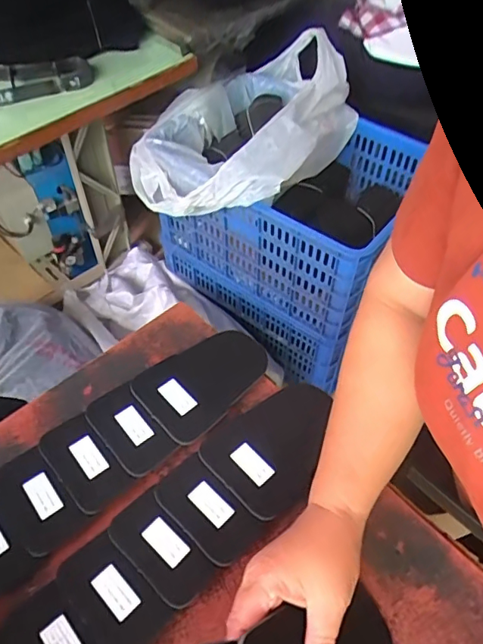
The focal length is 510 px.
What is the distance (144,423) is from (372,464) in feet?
0.72

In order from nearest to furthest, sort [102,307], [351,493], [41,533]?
1. [351,493]
2. [41,533]
3. [102,307]

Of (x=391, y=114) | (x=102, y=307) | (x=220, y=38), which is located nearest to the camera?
(x=220, y=38)

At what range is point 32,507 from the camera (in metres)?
0.45

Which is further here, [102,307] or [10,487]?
[102,307]

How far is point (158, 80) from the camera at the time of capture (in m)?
1.04

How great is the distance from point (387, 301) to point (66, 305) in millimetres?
1160

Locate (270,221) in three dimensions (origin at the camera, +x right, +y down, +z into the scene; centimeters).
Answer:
(5.9, -20.3, 103.9)

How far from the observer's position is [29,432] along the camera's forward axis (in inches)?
19.91

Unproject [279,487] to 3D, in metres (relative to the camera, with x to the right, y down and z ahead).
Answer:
(0.034, 0.148, 0.459)

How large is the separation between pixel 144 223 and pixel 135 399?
135.4cm

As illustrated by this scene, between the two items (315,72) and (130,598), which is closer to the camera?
(130,598)

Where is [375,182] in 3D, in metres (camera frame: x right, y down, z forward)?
(0.326, -0.337, 1.243)

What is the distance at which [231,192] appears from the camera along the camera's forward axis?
101.2cm

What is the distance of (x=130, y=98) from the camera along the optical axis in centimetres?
101.1

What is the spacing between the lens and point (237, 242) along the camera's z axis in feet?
3.87

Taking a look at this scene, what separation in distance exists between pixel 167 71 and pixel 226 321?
58.0 centimetres

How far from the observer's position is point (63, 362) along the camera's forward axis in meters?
1.14

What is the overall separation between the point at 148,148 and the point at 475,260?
0.96 m

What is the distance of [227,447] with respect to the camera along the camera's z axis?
1.587ft

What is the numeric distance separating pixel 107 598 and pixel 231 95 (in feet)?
3.80

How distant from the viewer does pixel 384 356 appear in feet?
1.38

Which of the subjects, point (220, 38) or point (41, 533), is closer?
point (41, 533)
